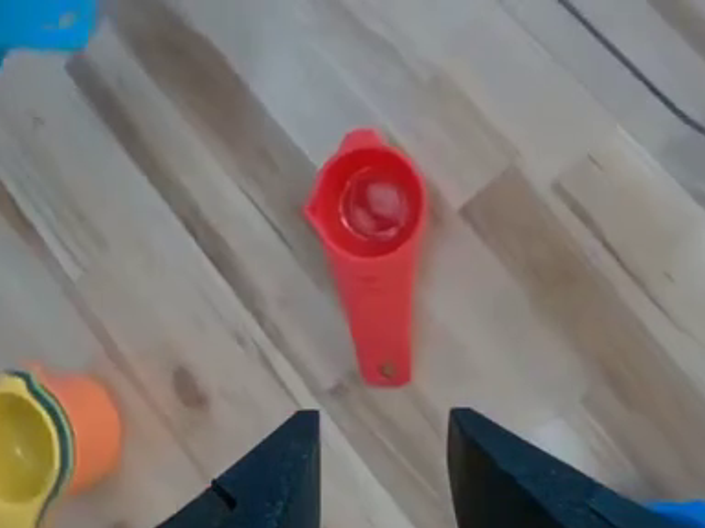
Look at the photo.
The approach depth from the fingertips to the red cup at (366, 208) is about 23.8 centimeters.
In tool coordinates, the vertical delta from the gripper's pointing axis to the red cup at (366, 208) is 0.4 centimeters up.
